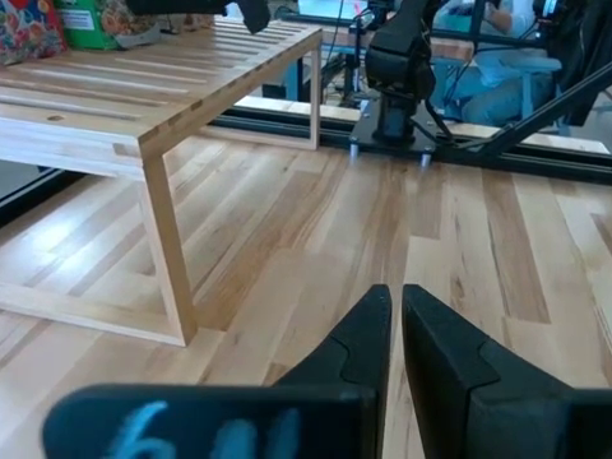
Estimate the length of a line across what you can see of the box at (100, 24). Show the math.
Physical size: about 7.9 cm
Edge pixels: (64, 24), (158, 24)
Size in pixels = 158 - 64 = 94 px
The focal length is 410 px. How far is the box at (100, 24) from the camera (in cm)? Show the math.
Distance from the camera = focal length * physical size / size in pixels = 410 * 7.9 / 94 = 34.5 cm
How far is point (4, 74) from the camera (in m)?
0.286
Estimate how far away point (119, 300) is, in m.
0.347
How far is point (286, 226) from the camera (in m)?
0.454
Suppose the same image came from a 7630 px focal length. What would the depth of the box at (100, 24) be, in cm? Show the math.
Distance from the camera = focal length * physical size / size in pixels = 7630 * 7.9 / 94 = 641.2 cm
